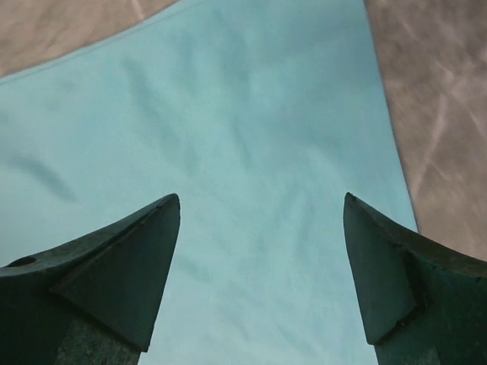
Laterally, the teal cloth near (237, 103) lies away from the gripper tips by 1.8 cm left.
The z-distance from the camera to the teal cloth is 21.9 cm.
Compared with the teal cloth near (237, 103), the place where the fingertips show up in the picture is lower.
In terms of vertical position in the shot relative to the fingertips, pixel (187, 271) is further down.
